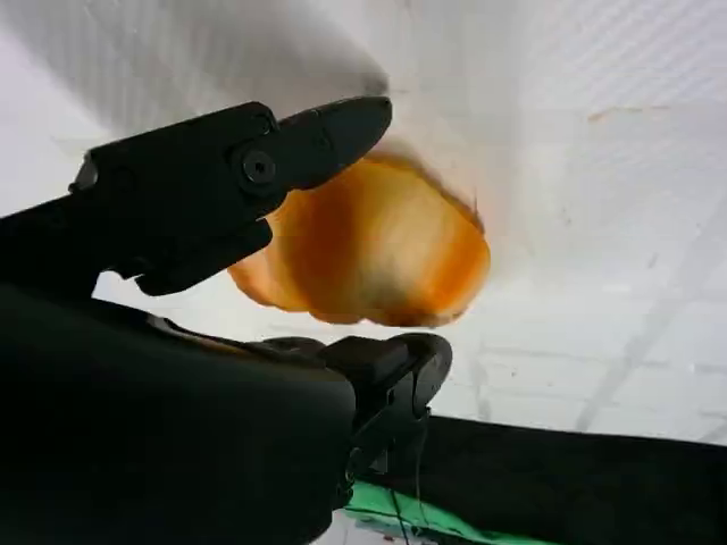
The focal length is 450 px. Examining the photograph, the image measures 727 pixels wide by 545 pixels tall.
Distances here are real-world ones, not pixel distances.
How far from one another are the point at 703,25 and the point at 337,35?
0.084 m

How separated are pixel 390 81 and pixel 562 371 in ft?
0.753

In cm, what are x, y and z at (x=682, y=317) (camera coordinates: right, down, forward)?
(14.5, 1.9, 20.1)

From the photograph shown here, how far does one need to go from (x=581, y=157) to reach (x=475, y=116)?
3.6 cm

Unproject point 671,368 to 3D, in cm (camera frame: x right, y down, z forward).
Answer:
(17.3, 5.2, 24.8)

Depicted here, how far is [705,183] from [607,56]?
0.058 meters

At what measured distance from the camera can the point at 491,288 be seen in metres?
0.211

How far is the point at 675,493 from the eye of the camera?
0.622 metres

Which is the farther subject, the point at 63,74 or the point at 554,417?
the point at 554,417

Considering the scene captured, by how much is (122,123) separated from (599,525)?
74.2cm

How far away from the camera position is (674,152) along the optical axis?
0.127 m

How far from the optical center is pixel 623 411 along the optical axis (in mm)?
328

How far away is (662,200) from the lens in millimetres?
143

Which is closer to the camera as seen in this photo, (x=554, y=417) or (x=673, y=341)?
(x=673, y=341)

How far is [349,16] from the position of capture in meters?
0.112

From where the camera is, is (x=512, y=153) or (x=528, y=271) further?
(x=528, y=271)

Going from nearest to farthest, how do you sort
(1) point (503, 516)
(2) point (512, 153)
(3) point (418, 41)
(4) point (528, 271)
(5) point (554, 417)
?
(3) point (418, 41)
(2) point (512, 153)
(4) point (528, 271)
(5) point (554, 417)
(1) point (503, 516)

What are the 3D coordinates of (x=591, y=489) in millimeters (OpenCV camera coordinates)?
(328, 309, 637)

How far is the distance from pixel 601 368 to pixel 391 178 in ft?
0.664

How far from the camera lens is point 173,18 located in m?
0.123

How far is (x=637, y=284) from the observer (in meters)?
0.185

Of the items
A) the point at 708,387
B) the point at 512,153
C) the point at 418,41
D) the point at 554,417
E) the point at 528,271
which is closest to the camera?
the point at 418,41

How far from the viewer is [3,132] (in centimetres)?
18.1
